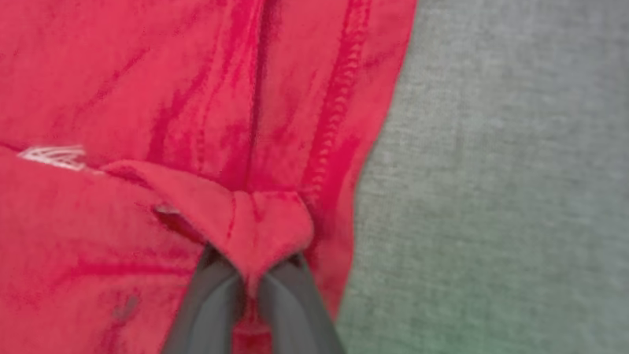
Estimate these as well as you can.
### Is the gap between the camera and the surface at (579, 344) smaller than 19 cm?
Yes.

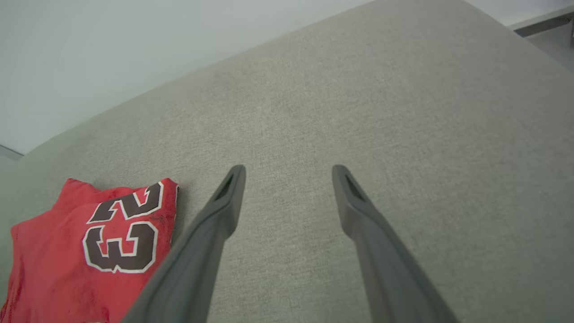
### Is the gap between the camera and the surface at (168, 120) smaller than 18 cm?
No.

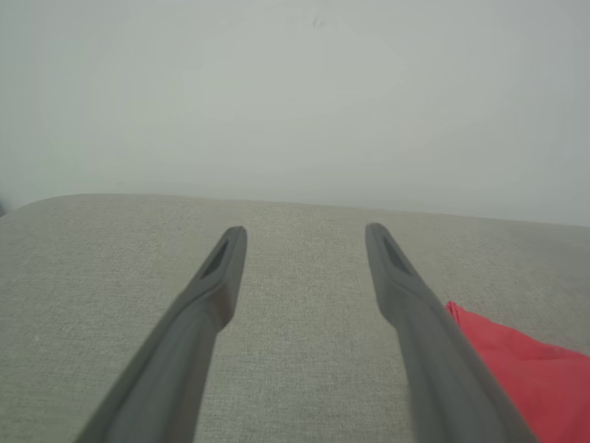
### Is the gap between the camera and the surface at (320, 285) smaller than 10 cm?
No.

